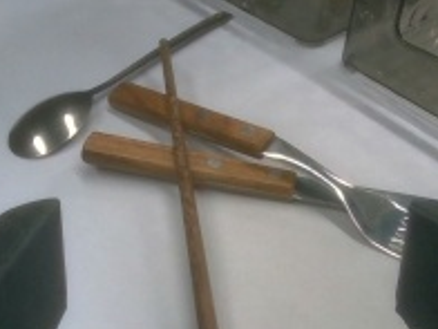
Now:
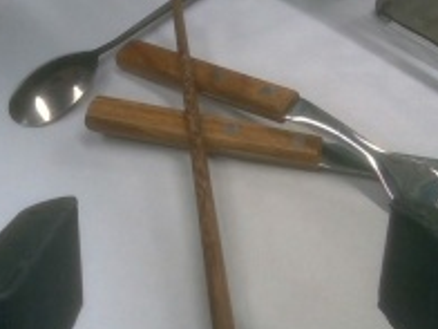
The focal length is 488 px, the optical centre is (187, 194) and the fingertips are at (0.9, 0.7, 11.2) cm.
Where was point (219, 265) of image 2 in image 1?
[205, 283]
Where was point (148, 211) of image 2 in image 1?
[139, 237]
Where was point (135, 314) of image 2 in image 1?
[127, 328]
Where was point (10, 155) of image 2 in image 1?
[9, 183]
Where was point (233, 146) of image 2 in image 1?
[217, 179]
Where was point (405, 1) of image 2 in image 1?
[367, 54]
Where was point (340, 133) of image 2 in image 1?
[312, 169]
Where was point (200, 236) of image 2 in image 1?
[187, 258]
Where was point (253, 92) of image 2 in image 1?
[234, 131]
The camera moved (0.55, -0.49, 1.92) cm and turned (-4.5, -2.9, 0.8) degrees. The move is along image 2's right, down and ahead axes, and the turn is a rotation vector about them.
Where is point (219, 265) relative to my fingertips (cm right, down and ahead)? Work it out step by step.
In image 1: (205, 283)
Lens distortion: small
With the camera's turn undone = (205, 283) rotated by (4.5, 2.9, -0.8) degrees = (230, 244)
Shift in y = 244 − 265 = -21 px
Pixels from centre = 244 − 194 = 50 px
Depth = (focal length × move down − pixels from centre × move ahead) ÷ shift = (488 × (-0.49) − 50 × 1.92) ÷ (-21) = (-239.12 − 96) ÷ (-21) = -335.12 ÷ (-21) = 16.0 cm
Right of the camera = (x − centre x) × depth ÷ focal length = (219 − 187) × 16.0 ÷ 488 = 1.0 cm
Down from the camera = (y − centre y) × depth ÷ focal length = (265 − 194) × 16.0 ÷ 488 = 2.3 cm
Offset = (right, down, depth) − fingertips = (1.0, 2.3, 16.0) − (0.9, 0.7, 11.2) = (0.1, 1.6, 4.8) cm
Between the fingers? no
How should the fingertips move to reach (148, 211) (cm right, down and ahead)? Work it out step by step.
In image 1: (139, 237)
Lens distortion: small
With the camera's turn undone = (139, 237) rotated by (4.5, 2.9, -0.8) degrees = (164, 199)
Shift in x = 164 − 148 = 16 px
Pixels from centre = 164 − 187 = -23 px
Depth = (focal length × move right − pixels from centre × move ahead) ÷ shift = (488 × 0.55 − (-23) × 1.92) ÷ 16 = (268.4 − (-44.16)) ÷ 16 = 312.56 ÷ 16 = 19.5 cm
Right of the camera = (x − centre x) × depth ÷ focal length = (148 − 187) × 19.5 ÷ 488 = -1.6 cm
Down from the camera = (y − centre y) × depth ÷ focal length = (211 − 194) × 19.5 ÷ 488 = 0.7 cm
Offset = (right, down, depth) − fingertips = (-1.6, 0.7, 19.5) − (0.9, 0.7, 11.2) = (-2.5, 0.0, 8.3) cm
Between the fingers? no
